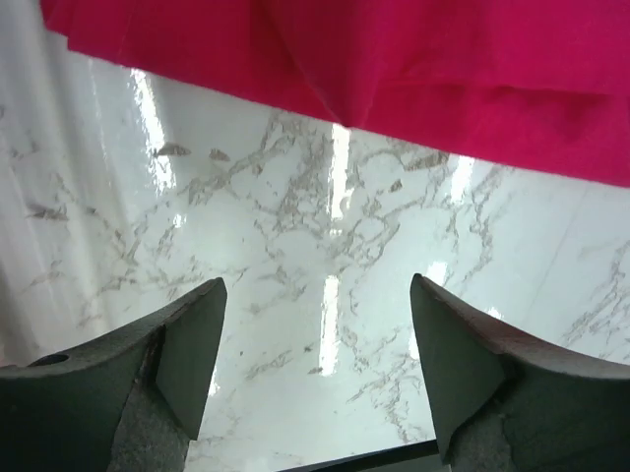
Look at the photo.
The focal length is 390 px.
| nearest to cam (the point at 214,220|the point at 31,29) | point at 31,29 |
| front-most of the point at 596,78, the point at 76,75 | point at 76,75 |
| sensor-to-point at 572,265 distance (metres) | 0.275 |
